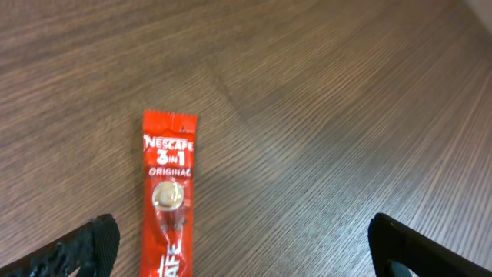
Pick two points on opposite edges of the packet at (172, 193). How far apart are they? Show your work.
Physical size ~ 2.7 cm
Endpoints: (144, 193), (192, 194)
Apparent size = sqrt((192 - 144)**2 + (194 - 193)**2) = 48 px
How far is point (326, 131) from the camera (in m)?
0.219
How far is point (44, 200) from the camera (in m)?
0.132
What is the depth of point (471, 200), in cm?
27.1
